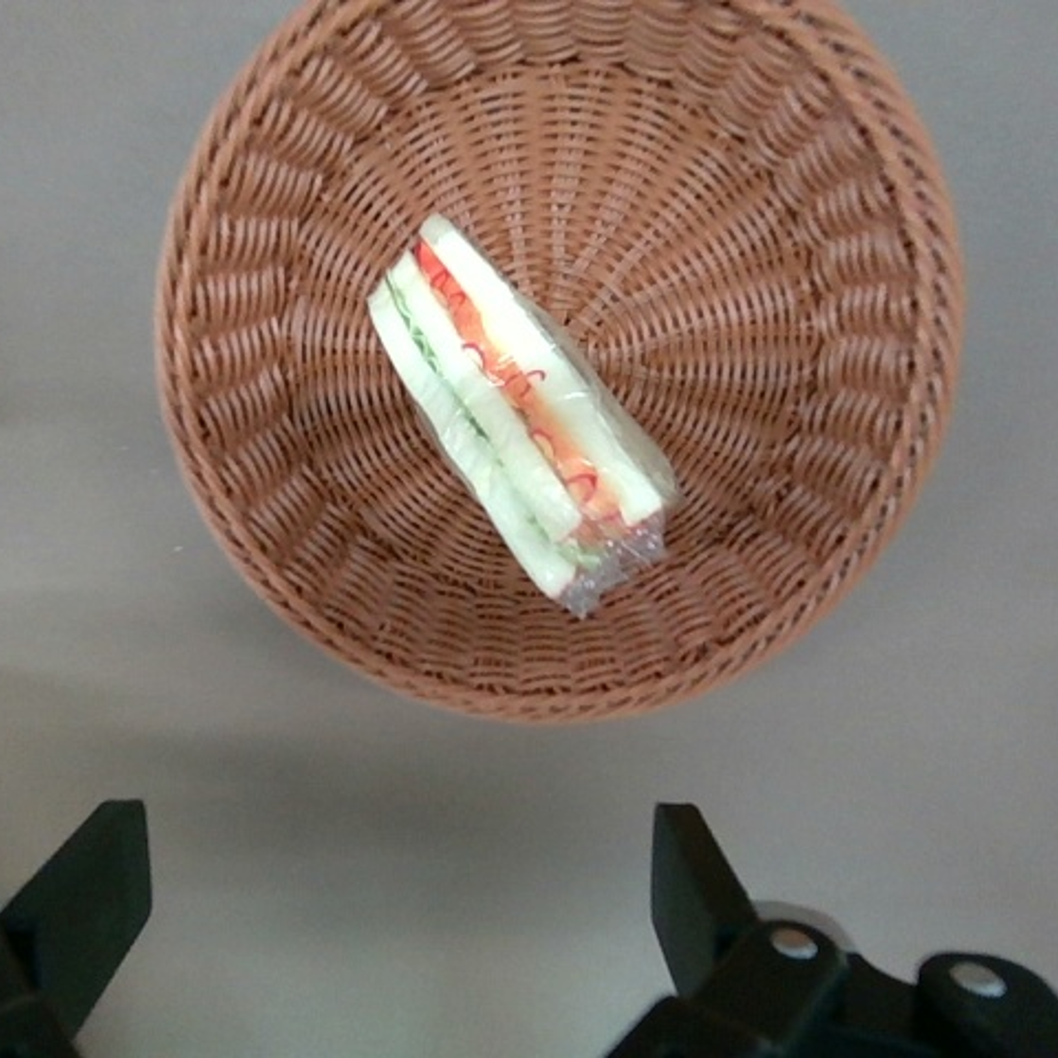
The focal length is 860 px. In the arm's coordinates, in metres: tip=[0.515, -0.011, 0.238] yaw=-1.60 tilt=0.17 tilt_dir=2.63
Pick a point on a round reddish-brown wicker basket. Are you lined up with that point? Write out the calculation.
Round reddish-brown wicker basket: pixel (702, 177)
Going straight down, the gripper lands at: (480, 501)
Offset right in the picture ≈ 0.086 m
Offset up in the picture ≈ 0.130 m
Picture right, in the arm's axes = (cos(yaw), sin(yaw)) = (cos(-1.60), sin(-1.60)) = (-0.029, -1.000)
Picture up, in the arm's axes = (-sin(yaw), cos(yaw)) = (1.000, -0.029)
Move = offset right * picture right + offset up * picture up = 0.086 * (-0.029, -1.000) + 0.130 * (1.000, -0.029) = (0.128, -0.090) m
Goal = tip + move = (0.515, -0.011) + (0.128, -0.090) = (0.643, -0.101) m
Length of the move = sqrt(0.128^2 + (-0.090)^2) = 0.156 m
Lined up (within 0.02 m)? 0.156 >= 0.02, so no
